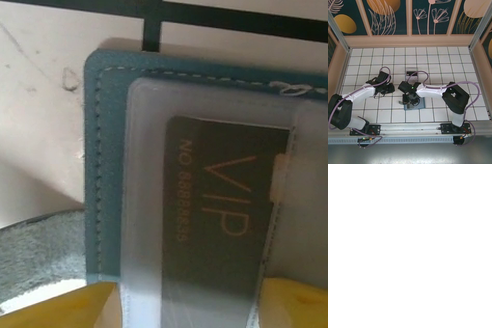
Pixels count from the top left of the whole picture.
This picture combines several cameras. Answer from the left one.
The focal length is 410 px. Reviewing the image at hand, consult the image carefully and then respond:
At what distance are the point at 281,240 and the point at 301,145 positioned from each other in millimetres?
21

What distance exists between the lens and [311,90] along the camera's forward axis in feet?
0.25

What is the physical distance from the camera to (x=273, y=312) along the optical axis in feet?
0.27

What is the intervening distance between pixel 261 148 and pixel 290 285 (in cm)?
2.9

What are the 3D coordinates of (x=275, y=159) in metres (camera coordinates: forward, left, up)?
(0.078, -0.022, 0.001)

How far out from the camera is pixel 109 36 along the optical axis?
0.09 metres

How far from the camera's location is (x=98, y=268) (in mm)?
106

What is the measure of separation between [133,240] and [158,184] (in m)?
0.02

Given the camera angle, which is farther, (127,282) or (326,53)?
(127,282)

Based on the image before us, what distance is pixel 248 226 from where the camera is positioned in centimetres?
8.5

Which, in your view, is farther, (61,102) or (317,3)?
(61,102)

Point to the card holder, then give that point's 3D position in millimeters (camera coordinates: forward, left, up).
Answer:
(105, 159), at (93, 13, 1)

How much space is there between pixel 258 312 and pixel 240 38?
0.208 feet

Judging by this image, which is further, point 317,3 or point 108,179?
point 108,179

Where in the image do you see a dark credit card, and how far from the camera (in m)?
[214, 199], 0.085 m

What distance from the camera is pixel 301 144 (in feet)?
0.25

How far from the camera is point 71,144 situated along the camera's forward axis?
0.329 feet

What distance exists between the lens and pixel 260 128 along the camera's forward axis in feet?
0.25

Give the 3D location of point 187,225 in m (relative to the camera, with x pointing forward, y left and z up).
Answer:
(0.090, -0.005, -0.013)
